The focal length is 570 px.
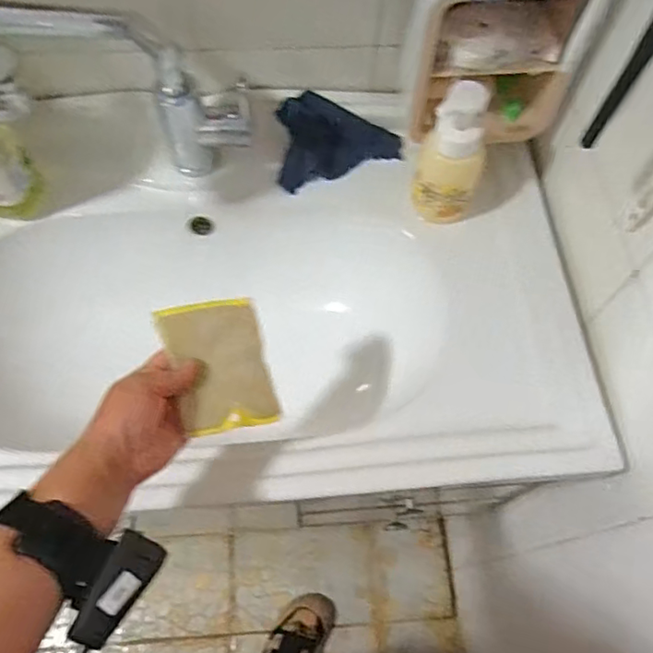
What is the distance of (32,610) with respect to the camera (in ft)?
1.098

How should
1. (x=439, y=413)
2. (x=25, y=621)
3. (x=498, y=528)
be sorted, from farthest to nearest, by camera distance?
(x=498, y=528)
(x=439, y=413)
(x=25, y=621)

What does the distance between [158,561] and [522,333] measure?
0.426 meters

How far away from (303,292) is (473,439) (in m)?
0.273

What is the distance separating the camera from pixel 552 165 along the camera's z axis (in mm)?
666

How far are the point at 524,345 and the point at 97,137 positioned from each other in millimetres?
556

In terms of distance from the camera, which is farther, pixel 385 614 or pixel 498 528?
pixel 385 614

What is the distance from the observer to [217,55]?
623 millimetres

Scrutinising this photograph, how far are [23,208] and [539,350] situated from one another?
60.4cm

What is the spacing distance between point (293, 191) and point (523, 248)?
10.94 inches

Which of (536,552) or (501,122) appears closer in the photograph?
(501,122)

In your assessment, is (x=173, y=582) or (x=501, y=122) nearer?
(x=501, y=122)

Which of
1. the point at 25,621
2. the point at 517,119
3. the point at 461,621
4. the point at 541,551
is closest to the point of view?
the point at 25,621

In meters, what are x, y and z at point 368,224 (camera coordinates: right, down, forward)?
(0.052, -0.126, 0.705)

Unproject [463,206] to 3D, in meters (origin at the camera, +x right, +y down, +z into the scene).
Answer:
(0.148, -0.130, 0.617)

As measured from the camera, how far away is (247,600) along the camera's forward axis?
1.172 m

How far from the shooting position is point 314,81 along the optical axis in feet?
2.194

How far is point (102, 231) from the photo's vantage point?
664mm

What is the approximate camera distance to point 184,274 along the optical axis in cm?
69.5

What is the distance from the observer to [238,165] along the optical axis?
0.679m

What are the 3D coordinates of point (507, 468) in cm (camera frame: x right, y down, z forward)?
(17.3, 13.5, 54.3)

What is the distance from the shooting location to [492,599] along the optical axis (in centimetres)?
96.5

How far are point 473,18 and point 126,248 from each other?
448 mm
